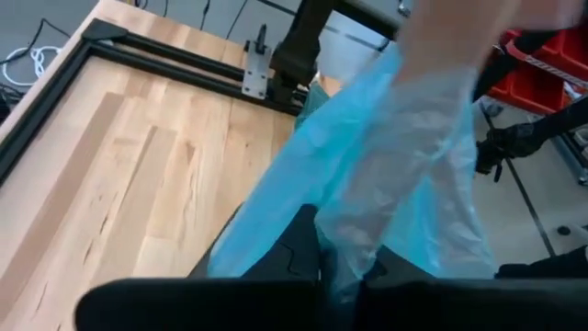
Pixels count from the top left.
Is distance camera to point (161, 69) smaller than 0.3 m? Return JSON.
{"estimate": false}

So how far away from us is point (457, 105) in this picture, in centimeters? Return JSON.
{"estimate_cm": 7.1}

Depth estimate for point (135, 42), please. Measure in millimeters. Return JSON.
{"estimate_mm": 587}

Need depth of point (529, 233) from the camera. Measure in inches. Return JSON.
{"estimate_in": 80.0}

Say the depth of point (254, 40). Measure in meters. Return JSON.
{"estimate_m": 0.718}

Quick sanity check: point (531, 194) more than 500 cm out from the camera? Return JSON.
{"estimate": false}

